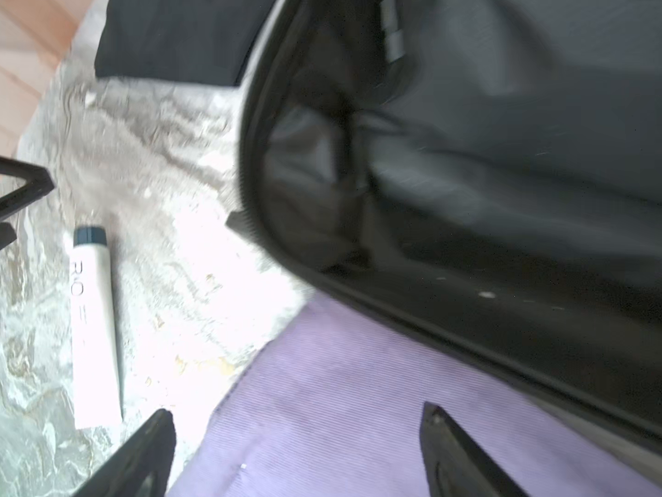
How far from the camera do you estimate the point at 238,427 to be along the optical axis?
17.8 centimetres

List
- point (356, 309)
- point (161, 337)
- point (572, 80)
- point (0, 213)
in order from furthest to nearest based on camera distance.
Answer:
point (161, 337) > point (572, 80) > point (0, 213) > point (356, 309)

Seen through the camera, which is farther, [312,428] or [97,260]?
[97,260]

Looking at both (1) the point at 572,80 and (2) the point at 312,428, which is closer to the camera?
(2) the point at 312,428

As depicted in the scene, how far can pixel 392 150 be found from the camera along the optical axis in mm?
198

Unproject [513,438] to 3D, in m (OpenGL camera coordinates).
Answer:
(0.097, -0.096, -0.179)

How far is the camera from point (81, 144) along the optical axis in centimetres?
34.2

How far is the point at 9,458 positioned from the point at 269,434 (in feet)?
0.992

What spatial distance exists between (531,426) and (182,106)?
379mm

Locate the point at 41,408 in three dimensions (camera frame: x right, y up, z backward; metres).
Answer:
(-0.282, -0.147, -0.269)

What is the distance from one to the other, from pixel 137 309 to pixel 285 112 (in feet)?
0.757

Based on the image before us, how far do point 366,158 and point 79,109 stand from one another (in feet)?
1.292

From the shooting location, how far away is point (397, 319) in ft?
0.370

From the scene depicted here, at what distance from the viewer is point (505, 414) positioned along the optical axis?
0.182m

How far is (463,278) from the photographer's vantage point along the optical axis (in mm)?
198

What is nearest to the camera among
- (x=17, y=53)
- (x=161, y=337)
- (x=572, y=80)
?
(x=572, y=80)

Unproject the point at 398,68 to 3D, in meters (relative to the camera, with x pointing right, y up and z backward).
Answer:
(0.044, 0.114, -0.216)

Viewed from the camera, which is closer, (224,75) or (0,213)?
(0,213)

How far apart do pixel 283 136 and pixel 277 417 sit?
0.148 m

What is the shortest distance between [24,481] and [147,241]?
0.237 m

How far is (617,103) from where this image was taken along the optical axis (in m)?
0.209

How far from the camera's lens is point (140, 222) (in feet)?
0.961

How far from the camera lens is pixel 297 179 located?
15.8 cm
